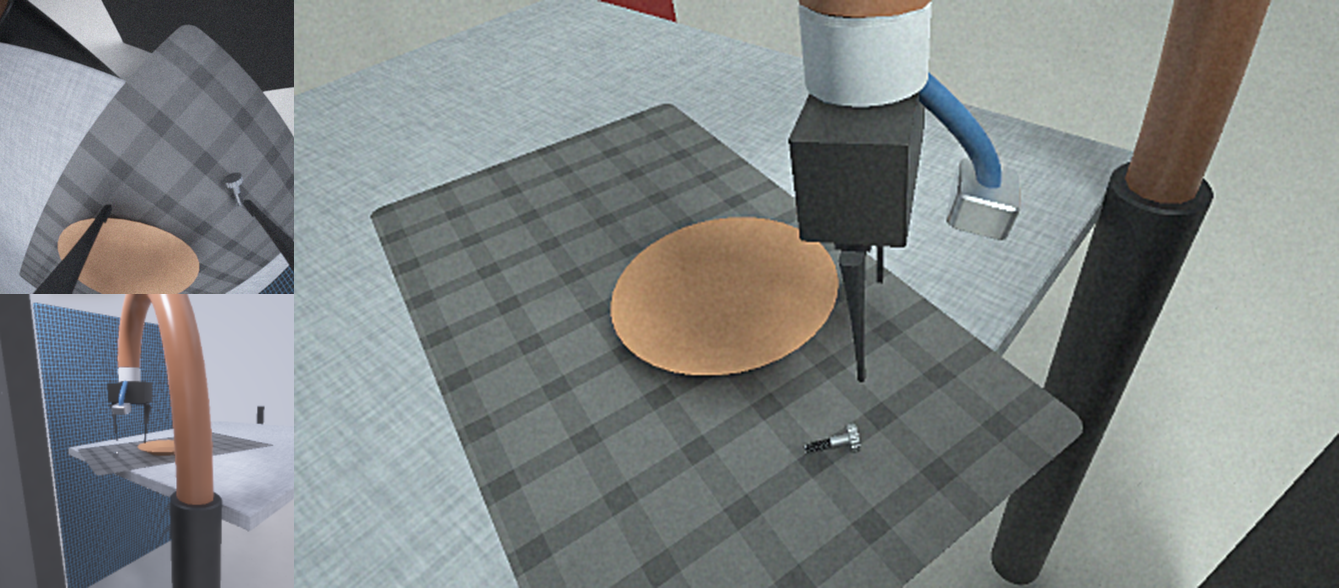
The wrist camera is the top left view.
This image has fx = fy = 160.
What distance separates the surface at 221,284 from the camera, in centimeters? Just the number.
19.2
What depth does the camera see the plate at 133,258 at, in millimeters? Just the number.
178
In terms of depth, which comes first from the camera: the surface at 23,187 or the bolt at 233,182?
bolt at 233,182
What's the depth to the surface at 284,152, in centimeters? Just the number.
14.0
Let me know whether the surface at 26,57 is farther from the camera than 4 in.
Yes.
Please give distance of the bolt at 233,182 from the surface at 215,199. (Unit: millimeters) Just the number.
34
